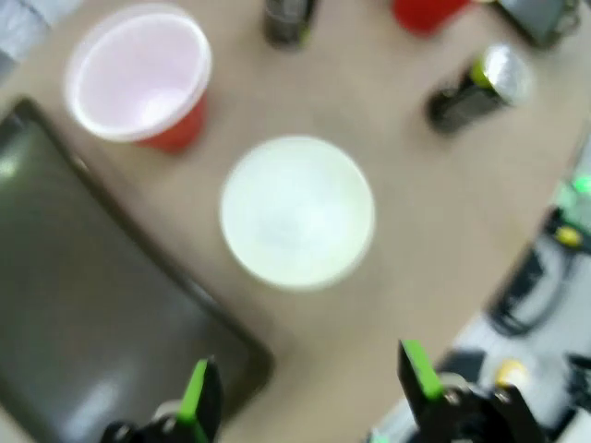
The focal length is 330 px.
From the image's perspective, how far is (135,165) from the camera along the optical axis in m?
0.264

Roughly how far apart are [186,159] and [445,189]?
247 millimetres

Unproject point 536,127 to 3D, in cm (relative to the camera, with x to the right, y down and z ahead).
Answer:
(31.5, -12.8, 32.7)

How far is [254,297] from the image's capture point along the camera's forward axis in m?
0.279

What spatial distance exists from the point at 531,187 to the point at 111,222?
445mm

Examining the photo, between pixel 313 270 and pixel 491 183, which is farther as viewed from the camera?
pixel 491 183

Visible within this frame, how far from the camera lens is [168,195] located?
0.882 feet

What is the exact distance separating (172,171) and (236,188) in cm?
7.3

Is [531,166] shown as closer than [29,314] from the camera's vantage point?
No

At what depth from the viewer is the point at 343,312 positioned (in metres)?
0.292

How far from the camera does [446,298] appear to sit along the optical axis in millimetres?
303

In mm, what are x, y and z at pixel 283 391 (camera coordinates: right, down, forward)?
(-5, 149, 281)

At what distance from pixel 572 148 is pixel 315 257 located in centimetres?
40.6

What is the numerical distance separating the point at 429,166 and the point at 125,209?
0.286 metres

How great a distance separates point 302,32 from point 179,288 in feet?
0.816

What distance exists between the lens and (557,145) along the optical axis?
32.9 cm

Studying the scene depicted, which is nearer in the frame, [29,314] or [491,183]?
[29,314]

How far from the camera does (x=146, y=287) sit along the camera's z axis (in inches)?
10.14

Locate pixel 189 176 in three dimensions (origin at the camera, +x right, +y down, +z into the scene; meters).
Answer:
(-0.083, -0.044, 0.273)

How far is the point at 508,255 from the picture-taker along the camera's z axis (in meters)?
0.316

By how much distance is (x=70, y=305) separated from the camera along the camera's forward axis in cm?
24.7
